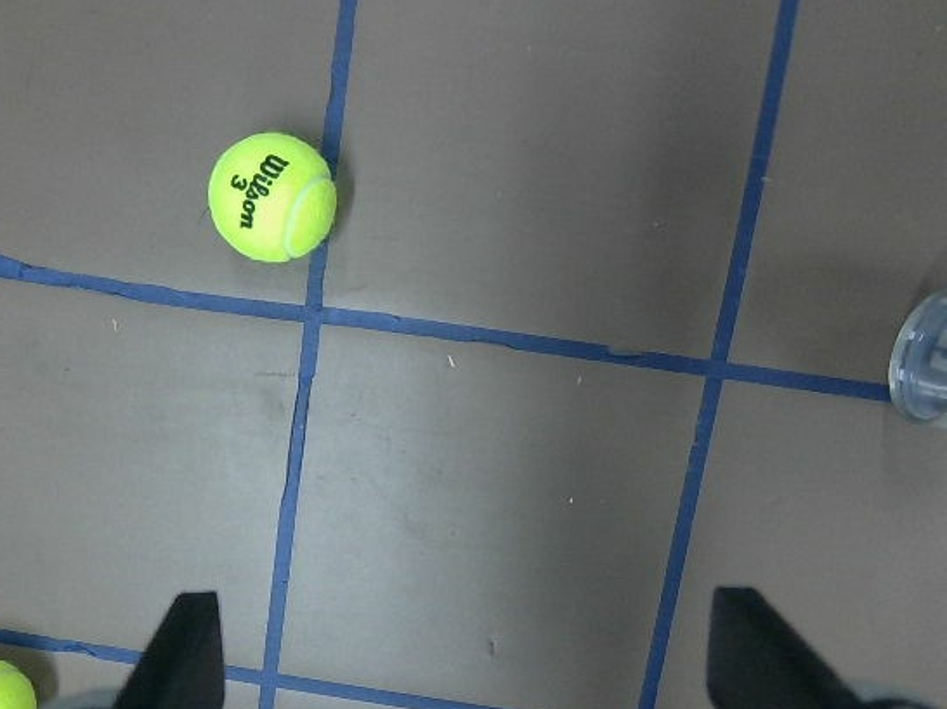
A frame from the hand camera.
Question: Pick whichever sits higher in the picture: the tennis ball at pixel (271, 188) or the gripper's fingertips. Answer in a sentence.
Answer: The tennis ball at pixel (271, 188) is higher in the picture.

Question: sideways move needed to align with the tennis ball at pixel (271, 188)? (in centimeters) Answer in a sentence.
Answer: Measured left/right from the fingertips, the tennis ball at pixel (271, 188) sits 8.5 cm to the left.

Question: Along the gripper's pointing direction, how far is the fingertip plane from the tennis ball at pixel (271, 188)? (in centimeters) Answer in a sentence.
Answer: The axial distance from the jaws to the tennis ball at pixel (271, 188) is 26.9 cm.

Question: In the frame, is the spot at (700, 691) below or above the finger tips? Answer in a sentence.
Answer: The spot at (700, 691) appears below the finger tips in the frame.

